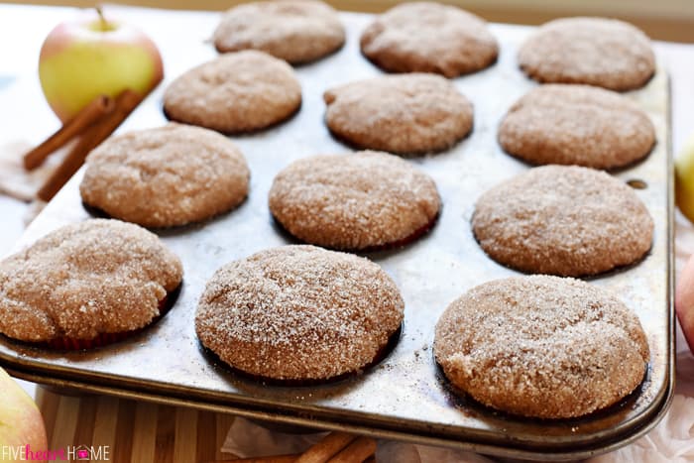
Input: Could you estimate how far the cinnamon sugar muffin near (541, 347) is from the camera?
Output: roughly 46.7 cm
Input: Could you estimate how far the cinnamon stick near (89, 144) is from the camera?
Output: roughly 62.7 cm
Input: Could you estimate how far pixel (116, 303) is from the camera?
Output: roughly 49.1 cm
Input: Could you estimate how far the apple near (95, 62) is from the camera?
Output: roughly 63.7 cm
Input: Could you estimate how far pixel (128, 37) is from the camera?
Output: roughly 64.4 cm
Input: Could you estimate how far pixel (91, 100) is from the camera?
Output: roughly 64.7 cm
